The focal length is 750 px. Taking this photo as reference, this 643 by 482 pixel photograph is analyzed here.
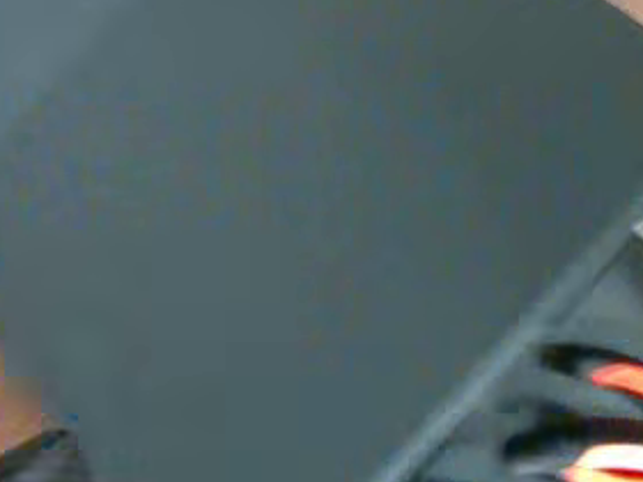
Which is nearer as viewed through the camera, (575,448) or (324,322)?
(324,322)

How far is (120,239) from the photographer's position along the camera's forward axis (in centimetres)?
24.0

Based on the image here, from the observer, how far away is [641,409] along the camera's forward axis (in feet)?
0.865

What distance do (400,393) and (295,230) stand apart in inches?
2.19

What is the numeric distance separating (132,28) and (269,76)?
60 millimetres

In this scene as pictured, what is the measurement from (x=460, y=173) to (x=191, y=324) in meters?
0.088

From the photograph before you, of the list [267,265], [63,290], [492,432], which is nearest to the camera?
[267,265]

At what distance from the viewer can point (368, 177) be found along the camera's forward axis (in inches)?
8.41

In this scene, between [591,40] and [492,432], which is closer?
[591,40]

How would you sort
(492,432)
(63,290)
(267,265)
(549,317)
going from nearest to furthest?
(549,317) → (267,265) → (63,290) → (492,432)

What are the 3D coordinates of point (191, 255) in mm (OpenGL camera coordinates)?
(-37, -4, -229)

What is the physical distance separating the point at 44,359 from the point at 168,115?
0.270ft

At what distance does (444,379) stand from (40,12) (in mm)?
190

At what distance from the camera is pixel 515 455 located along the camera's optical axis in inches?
10.29

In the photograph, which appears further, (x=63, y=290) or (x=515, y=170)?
(x=63, y=290)

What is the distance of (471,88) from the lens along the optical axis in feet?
0.684

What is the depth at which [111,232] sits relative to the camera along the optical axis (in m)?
0.242

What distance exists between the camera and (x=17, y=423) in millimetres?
284

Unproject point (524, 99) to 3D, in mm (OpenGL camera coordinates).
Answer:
(57, 40, -201)

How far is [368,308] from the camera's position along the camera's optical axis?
0.205 meters

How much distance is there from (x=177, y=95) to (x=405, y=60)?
0.075 meters

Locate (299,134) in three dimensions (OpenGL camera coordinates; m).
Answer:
(-0.006, 0.032, -0.225)

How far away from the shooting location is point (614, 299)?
26.3 centimetres
